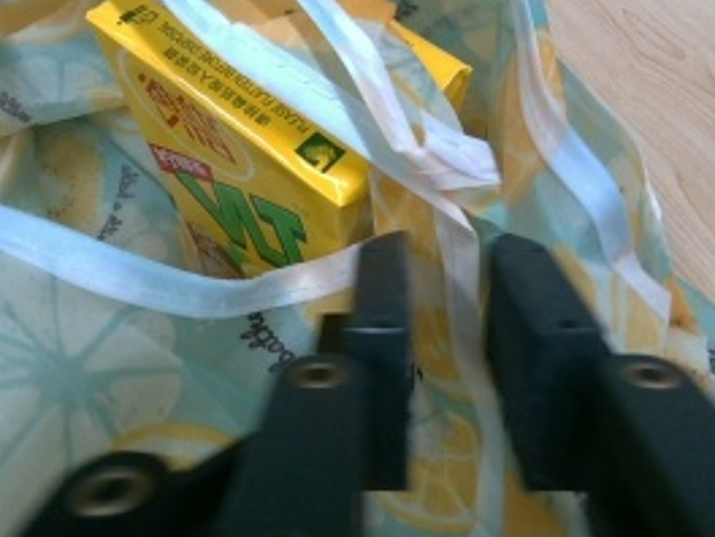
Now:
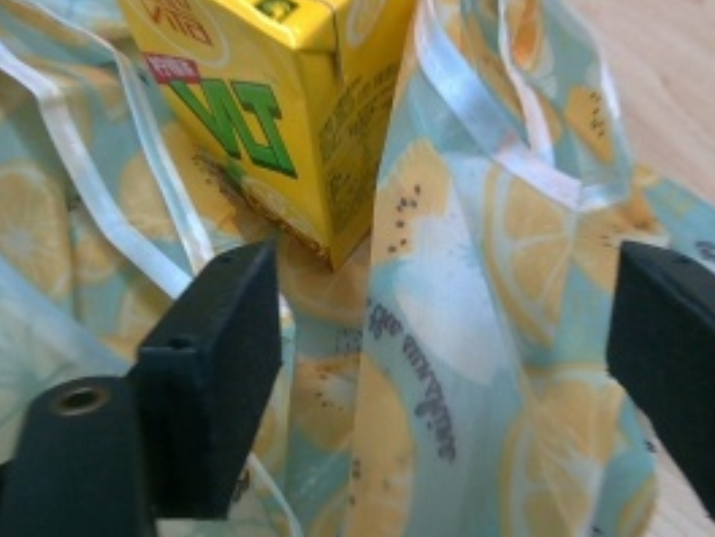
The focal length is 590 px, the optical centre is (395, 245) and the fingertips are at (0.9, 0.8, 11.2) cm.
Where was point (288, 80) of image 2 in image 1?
[325, 222]
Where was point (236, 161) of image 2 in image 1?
[240, 249]
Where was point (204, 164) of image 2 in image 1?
[199, 237]
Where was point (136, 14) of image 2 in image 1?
[147, 113]
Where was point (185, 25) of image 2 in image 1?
[206, 139]
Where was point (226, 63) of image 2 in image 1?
[248, 180]
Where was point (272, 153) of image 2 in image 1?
[285, 260]
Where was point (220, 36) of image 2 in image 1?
[247, 161]
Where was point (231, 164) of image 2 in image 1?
[233, 248]
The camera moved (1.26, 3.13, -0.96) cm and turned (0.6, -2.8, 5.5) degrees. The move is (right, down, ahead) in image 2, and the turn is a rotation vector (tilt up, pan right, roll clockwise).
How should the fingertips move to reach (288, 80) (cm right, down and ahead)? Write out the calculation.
In image 1: (325, 222)
Lens distortion: small
With the camera's turn undone = (325, 222) rotated by (-0.6, 2.8, -5.5) degrees = (352, 234)
Parallax in y = 234 - 80 = 154 px
Pixels from centre = 234 - 245 = -11 px
Depth = (focal length * move down - pixels from centre * move ahead) / parallax = (590 * 3.13 - (-11) * (-0.96)) / 154 = (1846.7 - 10.56) / 154 = 1836.14 / 154 = 11.9 cm
Right of the camera = (x - centre x) * depth / focal length = (288 - 395) * 11.9 / 590 = -2.2 cm
Down from the camera = (y - centre y) * depth / focal length = (80 - 245) * 11.9 / 590 = -3.3 cm
Offset = (right, down, depth) - fingertips = (-2.2, -3.3, 11.9) - (0.9, 0.8, 11.2) = (-3.1, -4.1, 0.7) cm
Would closing now pinch that exact spot? no
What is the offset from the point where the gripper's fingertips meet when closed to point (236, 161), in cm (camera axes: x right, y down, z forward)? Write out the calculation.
In image 1: (240, 249)
Lens distortion: small
With the camera's turn undone = (240, 249) rotated by (-0.6, 2.8, -5.5) degrees = (272, 268)
Parallax in y = 268 - 161 = 107 px
Pixels from centre = 268 - 245 = 23 px
Depth = (focal length * move down - pixels from centre * move ahead) / parallax = (590 * 3.13 - 23 * (-0.96)) / 107 = (1846.7 - (-22.08)) / 107 = 1868.78 / 107 = 17.5 cm
Right of the camera = (x - centre x) * depth / focal length = (236 - 395) * 17.5 / 590 = -4.7 cm
Down from the camera = (y - centre y) * depth / focal length = (161 - 245) * 17.5 / 590 = -2.5 cm
Offset = (right, down, depth) - fingertips = (-4.7, -2.5, 17.5) - (0.9, 0.8, 11.2) = (-5.6, -3.3, 6.3) cm
Would closing now pinch that exact spot? no
